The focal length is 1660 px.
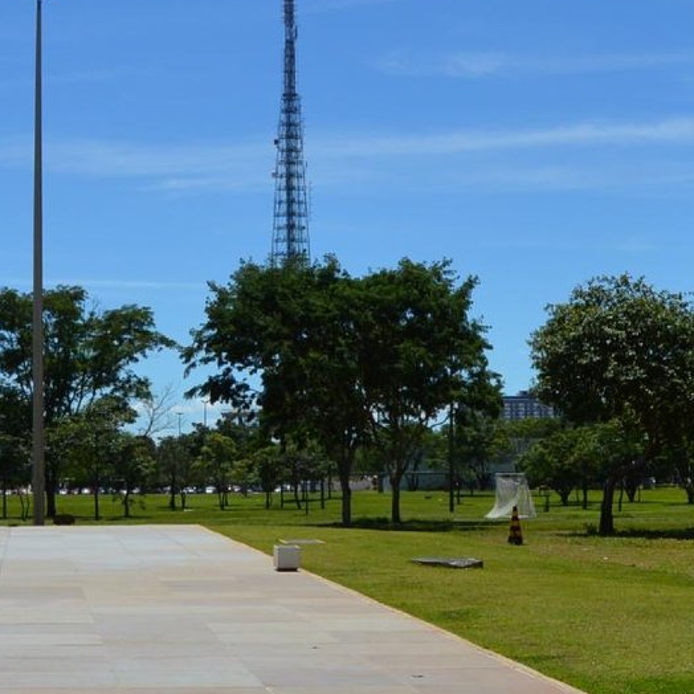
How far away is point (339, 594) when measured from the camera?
22.2 metres

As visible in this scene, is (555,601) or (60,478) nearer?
(555,601)

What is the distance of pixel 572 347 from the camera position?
4200cm

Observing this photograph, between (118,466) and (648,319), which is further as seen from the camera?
(118,466)

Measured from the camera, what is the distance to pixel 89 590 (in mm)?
22410

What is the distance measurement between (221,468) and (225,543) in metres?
44.6

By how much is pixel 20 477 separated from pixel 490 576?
4093cm

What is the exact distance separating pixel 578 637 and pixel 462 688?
4.10m

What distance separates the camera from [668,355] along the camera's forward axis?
1646 inches

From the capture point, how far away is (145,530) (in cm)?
4063

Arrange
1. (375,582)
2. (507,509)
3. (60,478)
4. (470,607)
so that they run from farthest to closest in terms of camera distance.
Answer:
(60,478), (507,509), (375,582), (470,607)

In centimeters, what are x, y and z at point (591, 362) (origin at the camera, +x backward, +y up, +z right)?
(-4159, -34, 597)

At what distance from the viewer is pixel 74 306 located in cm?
6306

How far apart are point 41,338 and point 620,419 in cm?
1464

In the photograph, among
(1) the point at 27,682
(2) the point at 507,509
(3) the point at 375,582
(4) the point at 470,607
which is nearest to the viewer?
(1) the point at 27,682

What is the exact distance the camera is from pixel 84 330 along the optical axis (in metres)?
63.3

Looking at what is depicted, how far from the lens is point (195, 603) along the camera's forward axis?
20.5 meters

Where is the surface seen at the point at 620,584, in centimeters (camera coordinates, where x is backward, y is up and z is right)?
(-2430, -333, 384)

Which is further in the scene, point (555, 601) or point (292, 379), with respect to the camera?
point (292, 379)

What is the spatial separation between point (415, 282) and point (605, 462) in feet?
75.1

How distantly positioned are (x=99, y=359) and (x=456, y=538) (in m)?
28.3

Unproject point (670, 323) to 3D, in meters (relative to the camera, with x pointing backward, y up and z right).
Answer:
(-41.57, 0.61, 7.91)

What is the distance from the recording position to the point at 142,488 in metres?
73.3
